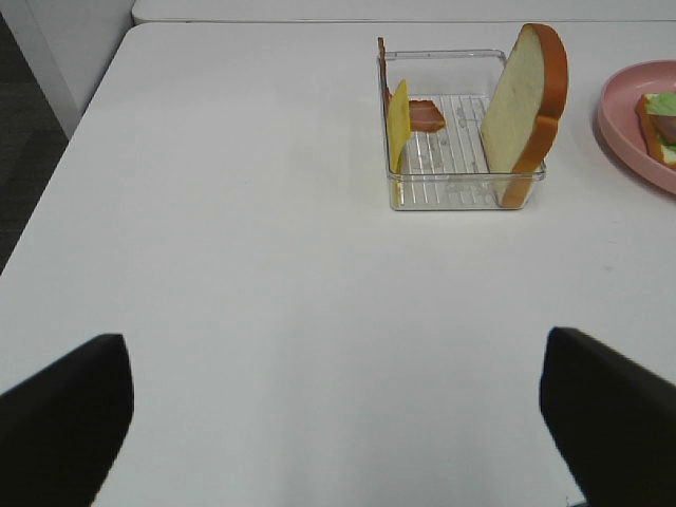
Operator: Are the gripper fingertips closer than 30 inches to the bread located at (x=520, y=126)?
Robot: yes
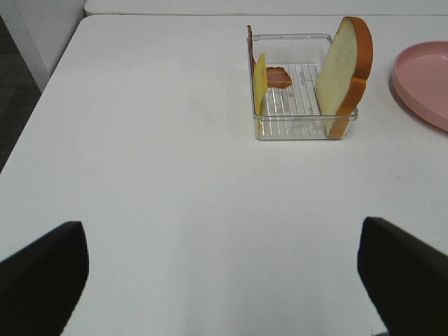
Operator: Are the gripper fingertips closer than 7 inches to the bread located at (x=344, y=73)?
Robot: no
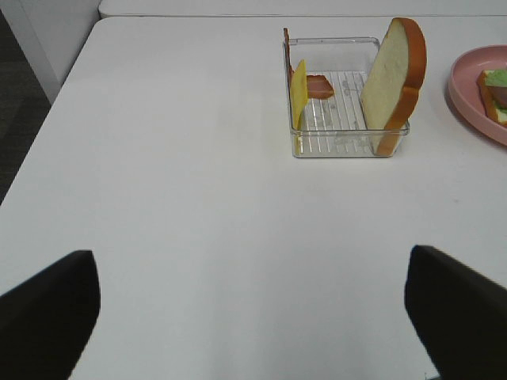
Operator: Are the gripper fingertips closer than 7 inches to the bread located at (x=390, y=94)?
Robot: no
